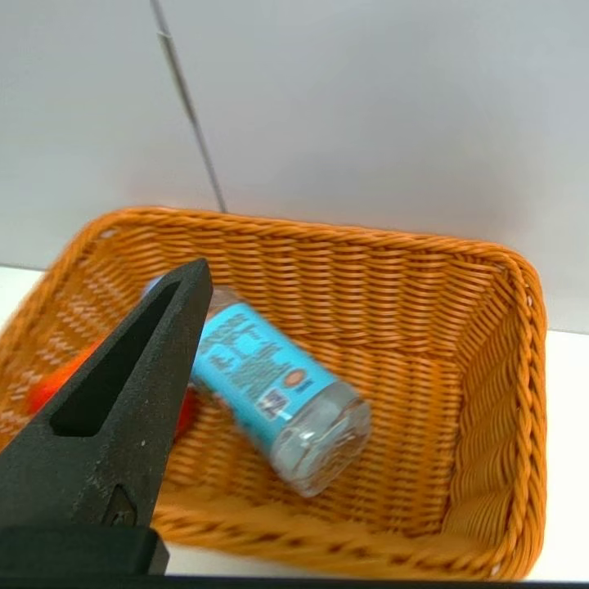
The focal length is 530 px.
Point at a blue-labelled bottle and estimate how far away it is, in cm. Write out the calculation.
Location: (268, 384)
Endpoints: (236, 423), (307, 354)
Apparent span = sqrt((307 - 236)**2 + (423 - 354)**2) = 99 px
Physical span ~ 5.4 cm
Distance from the camera = focal length * physical span / apparent span = 530 * 5.4 / 99 = 28.9 cm
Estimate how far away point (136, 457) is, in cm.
8.0
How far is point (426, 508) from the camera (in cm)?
30.4
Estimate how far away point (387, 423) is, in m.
0.337
